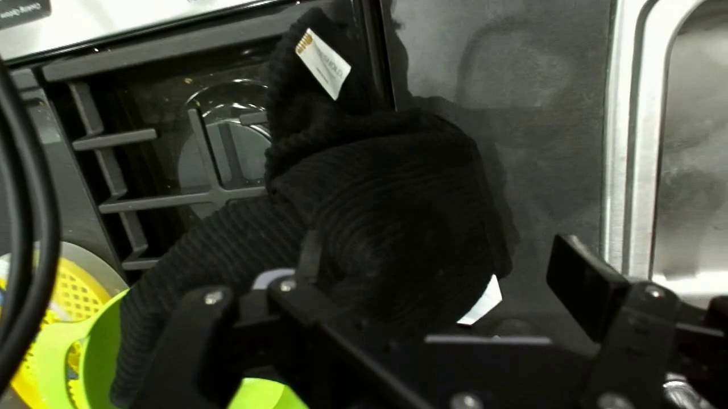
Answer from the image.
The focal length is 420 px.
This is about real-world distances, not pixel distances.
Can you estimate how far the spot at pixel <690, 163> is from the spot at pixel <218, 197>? 43.3 cm
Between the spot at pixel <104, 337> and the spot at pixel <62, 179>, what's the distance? 16.3 cm
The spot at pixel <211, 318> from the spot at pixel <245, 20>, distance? 24.8 cm
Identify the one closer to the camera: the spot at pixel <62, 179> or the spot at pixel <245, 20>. the spot at pixel <245, 20>
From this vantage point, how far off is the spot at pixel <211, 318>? 9.8 cm
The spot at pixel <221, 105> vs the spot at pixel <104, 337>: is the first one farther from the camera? yes
